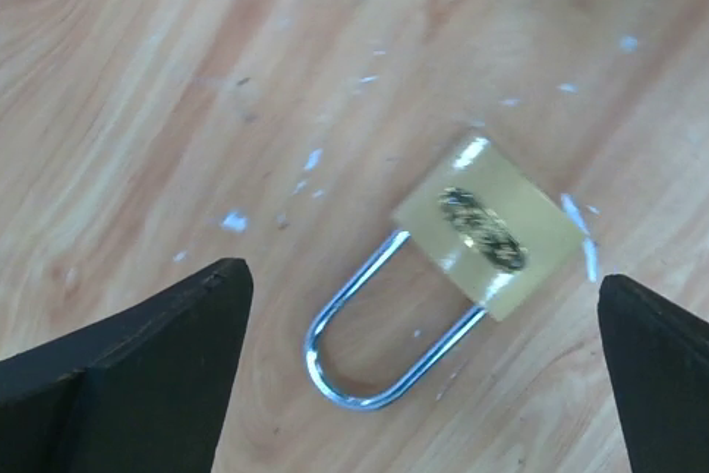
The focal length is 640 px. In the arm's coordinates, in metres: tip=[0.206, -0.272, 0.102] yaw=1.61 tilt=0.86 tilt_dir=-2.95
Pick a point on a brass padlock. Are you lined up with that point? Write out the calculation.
Brass padlock: pixel (485, 224)
Where the gripper would land, going straight down: (465, 247)
Offset right in the picture ≈ 0.007 m
Offset up in the picture ≈ 0.008 m
Picture right, in the arm's axes = (cos(yaw), sin(yaw)) = (cos(1.61), sin(1.61)) = (-0.039, 0.999)
Picture up, in the arm's axes = (-sin(yaw), cos(yaw)) = (-0.999, -0.039)
Move = offset right × picture right + offset up × picture up = 0.007 × (-0.039, 0.999) + 0.008 × (-0.999, -0.039) = (-0.008, 0.007) m
New position = tip + move = (0.206, -0.272) + (-0.008, 0.007) = (0.198, -0.265) m
Distance to move = √((-0.008)² + 0.007²) = 0.011 m
Lined up (within 0.02 m)? 0.011 < 0.02, so yes
